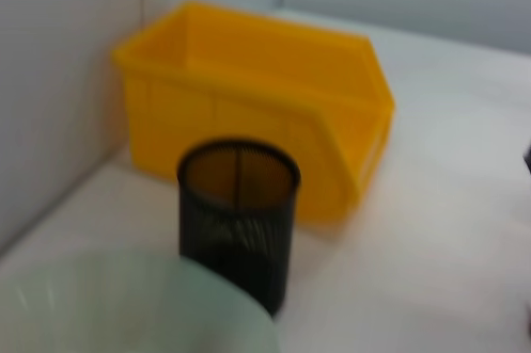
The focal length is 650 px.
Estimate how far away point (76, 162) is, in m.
0.58
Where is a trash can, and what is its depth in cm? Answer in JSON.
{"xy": [236, 235], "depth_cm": 41.1}
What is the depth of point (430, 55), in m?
0.83
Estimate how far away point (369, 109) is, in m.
0.60
